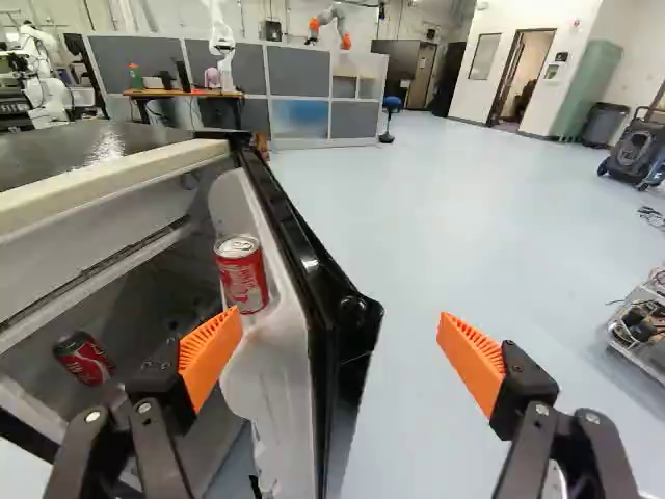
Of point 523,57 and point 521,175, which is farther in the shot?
point 523,57

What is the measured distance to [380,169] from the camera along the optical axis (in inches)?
122.77

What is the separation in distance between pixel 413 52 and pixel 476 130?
321.4cm

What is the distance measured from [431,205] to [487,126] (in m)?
6.026

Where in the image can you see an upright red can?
(242, 276)

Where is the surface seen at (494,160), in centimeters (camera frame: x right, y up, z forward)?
(233.0, 153.7, 380.8)

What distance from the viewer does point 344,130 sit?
3.817m

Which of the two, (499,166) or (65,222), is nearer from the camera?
(65,222)

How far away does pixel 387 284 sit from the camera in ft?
4.610

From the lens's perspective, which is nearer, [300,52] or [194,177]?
[194,177]

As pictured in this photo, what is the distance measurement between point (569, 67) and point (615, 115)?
1.405 m

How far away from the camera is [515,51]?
5.540 meters

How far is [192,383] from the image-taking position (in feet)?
0.393

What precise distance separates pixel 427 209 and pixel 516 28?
253.03 inches

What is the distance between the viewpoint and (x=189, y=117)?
2.848 m

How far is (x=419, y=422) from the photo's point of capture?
2.746ft

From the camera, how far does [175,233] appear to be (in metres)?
0.475

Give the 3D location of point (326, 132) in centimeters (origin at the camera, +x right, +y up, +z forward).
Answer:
(-24.3, 191.7, 371.9)

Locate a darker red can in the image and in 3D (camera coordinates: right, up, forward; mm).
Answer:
[85,359], at (-470, -181, 440)
